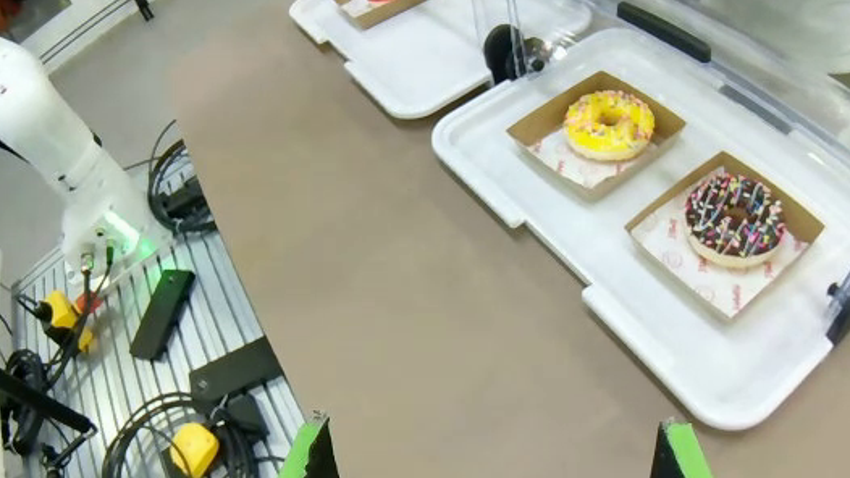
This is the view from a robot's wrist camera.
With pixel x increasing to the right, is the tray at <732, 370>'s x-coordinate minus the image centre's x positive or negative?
positive
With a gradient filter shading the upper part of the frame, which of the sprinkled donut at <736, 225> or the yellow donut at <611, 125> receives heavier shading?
the yellow donut
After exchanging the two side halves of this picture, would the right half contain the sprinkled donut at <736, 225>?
no
